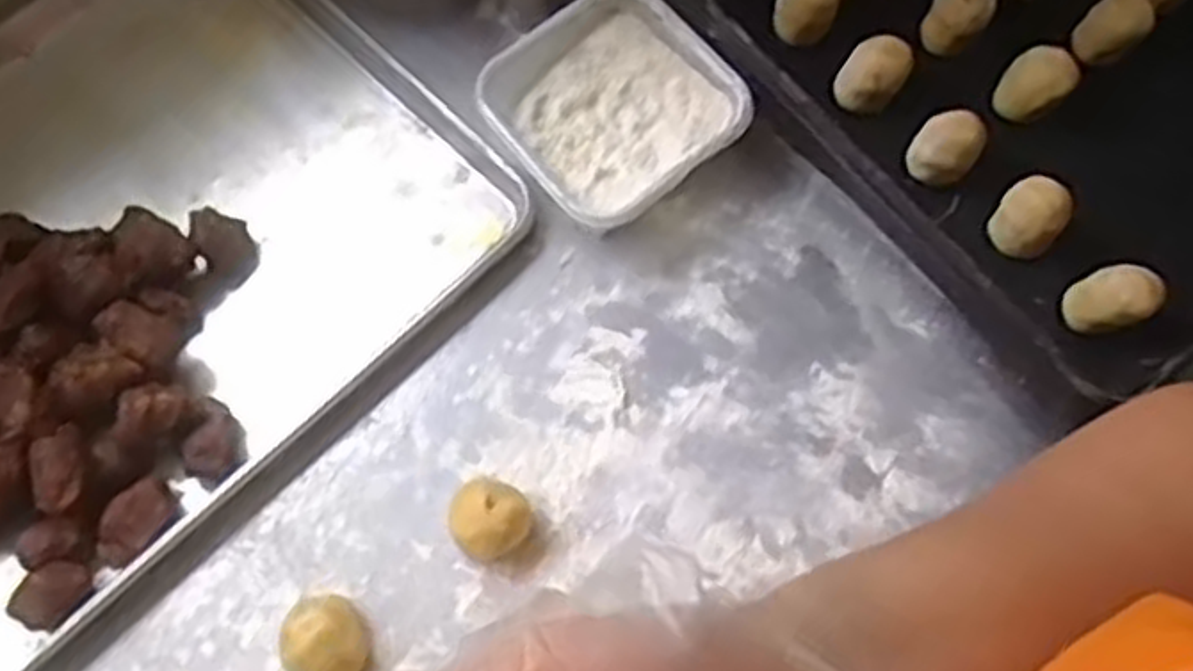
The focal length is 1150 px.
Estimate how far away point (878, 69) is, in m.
0.773
